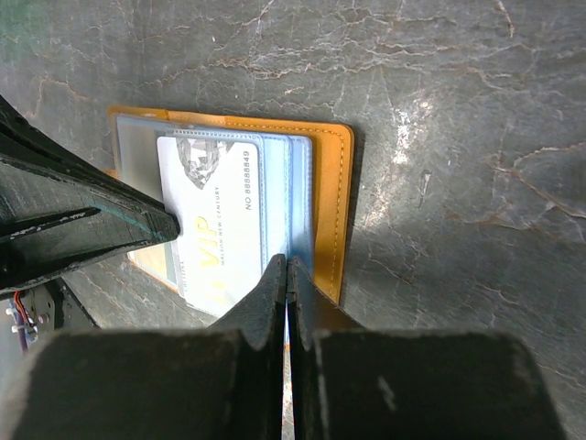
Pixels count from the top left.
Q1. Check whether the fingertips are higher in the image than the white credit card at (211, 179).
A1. no

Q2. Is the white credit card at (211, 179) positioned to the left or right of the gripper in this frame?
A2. left

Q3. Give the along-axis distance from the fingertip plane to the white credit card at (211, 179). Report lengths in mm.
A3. roughly 36 mm

